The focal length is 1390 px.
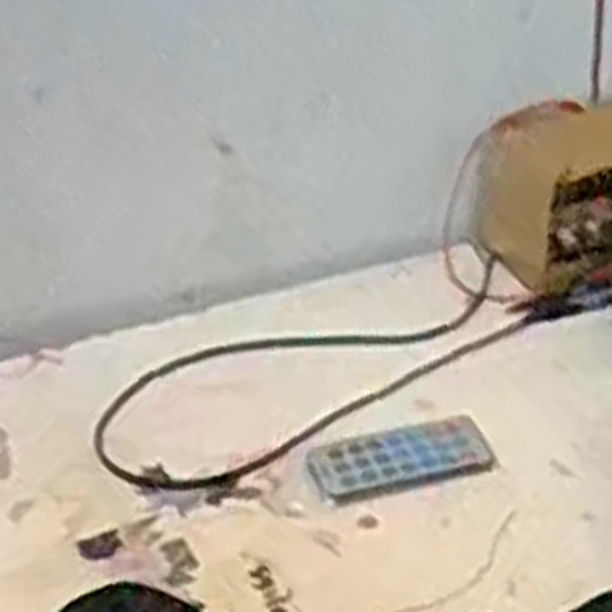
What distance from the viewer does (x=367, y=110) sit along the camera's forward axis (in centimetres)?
79.7

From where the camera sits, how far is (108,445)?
2.215 feet

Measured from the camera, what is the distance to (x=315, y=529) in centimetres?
62.3

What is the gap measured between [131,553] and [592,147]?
14.45 inches

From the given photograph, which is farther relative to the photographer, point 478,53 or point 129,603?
point 478,53

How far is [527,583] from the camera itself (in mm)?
585

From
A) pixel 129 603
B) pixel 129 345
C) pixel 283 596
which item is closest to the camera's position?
pixel 129 603

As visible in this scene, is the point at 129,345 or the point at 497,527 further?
the point at 129,345

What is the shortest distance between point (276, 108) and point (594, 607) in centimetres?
34.8

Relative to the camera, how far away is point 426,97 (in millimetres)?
802

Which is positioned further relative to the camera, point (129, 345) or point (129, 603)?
point (129, 345)

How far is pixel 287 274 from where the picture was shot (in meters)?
0.818

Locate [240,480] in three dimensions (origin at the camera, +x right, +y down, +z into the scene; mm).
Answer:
(-31, 82, 653)

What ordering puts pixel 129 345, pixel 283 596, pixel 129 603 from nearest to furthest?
pixel 129 603
pixel 283 596
pixel 129 345

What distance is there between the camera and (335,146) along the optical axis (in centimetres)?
79.9

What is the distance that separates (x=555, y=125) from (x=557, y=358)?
0.154 m

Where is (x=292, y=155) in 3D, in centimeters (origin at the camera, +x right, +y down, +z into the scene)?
(-0.7, -8.3, 79.4)

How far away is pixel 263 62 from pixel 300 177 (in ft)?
0.236

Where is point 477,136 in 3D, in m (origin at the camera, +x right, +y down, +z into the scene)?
(0.099, -0.097, 0.810)

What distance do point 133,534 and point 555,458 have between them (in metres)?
0.200

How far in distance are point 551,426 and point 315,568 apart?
0.472 feet

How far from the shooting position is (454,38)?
0.793 meters

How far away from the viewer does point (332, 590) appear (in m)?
0.594
